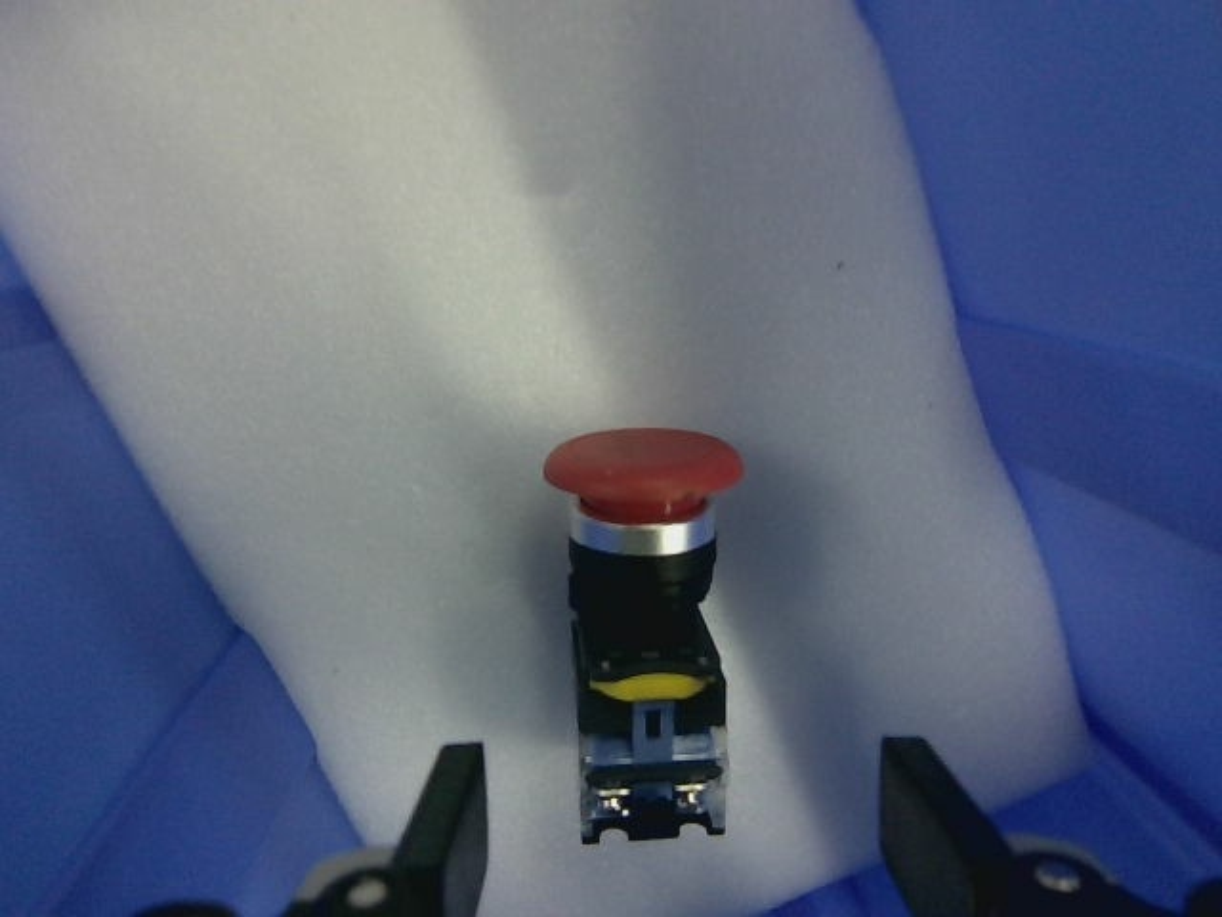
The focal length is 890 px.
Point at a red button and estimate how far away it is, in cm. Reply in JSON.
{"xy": [644, 574], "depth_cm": 16.8}
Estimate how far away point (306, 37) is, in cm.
17.1
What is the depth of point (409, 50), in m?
0.172
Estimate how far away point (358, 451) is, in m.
0.191
